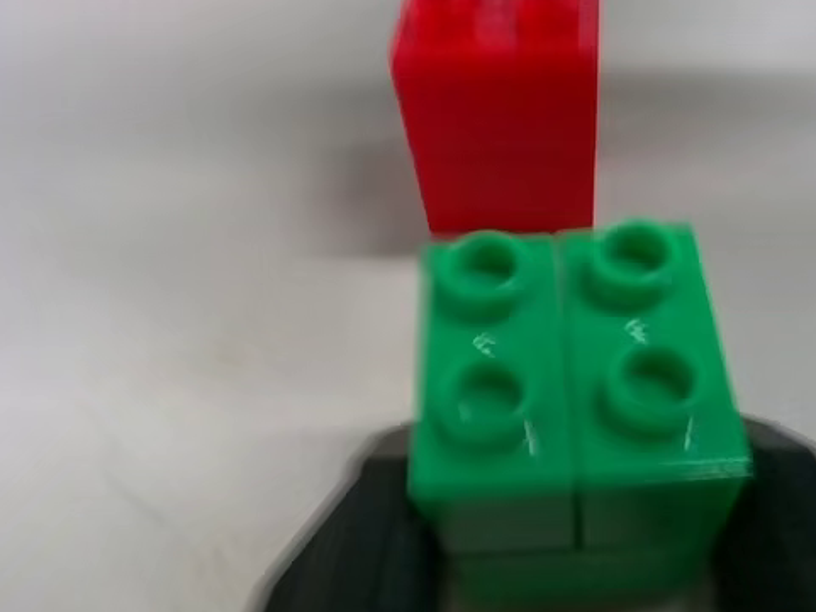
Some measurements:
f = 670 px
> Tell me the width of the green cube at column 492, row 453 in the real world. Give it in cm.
Roughly 1.6 centimetres
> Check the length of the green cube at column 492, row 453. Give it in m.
Roughly 0.038 metres
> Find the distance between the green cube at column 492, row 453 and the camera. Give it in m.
Roughly 0.069 metres
